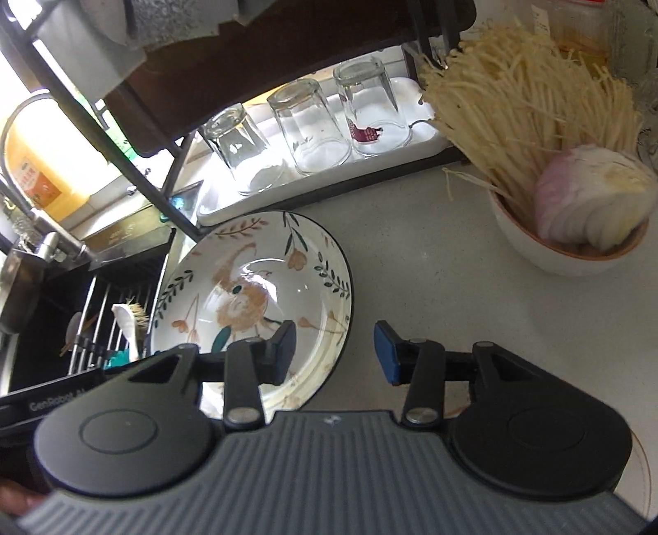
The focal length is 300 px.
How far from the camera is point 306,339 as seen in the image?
0.708ft

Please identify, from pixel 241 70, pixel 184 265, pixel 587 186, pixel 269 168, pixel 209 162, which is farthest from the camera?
pixel 209 162

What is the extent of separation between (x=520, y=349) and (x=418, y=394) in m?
0.153

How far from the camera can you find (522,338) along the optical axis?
17.2 cm

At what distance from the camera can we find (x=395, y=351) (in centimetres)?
9.2

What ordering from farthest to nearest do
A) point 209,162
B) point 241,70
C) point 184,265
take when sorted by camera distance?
point 209,162 > point 184,265 > point 241,70

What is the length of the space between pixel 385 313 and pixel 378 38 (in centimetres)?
24.1

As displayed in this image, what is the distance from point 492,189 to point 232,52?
23.0cm

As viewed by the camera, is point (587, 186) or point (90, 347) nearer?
point (587, 186)

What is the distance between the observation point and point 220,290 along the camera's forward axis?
271mm

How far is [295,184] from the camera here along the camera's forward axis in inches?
11.62

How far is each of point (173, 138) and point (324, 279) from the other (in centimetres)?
22.3

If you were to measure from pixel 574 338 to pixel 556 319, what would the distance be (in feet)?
0.070

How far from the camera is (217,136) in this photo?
296 millimetres

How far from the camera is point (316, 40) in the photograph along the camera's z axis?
0.217 metres

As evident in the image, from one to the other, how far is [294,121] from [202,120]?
0.321 feet

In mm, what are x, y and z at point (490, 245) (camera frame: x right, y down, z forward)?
(124, -6, 217)

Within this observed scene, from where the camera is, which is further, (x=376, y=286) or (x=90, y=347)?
(x=90, y=347)

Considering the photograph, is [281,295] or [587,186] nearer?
[587,186]

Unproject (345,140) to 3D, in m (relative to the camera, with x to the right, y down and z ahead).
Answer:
(0.012, -0.124, 0.314)

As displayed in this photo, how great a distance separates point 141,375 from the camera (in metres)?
0.065

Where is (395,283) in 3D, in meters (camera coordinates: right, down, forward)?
(0.046, 0.023, 0.228)

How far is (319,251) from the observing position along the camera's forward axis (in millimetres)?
246
